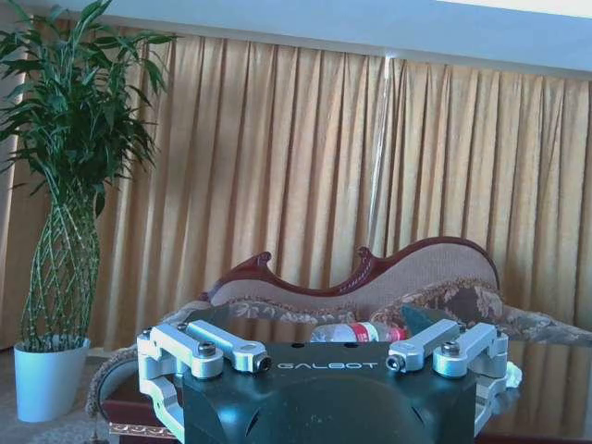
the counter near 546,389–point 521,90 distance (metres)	2.77
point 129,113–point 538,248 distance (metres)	2.88
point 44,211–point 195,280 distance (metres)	1.12
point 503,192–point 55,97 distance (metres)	2.85
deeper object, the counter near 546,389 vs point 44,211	point 44,211
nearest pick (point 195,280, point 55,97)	point 55,97
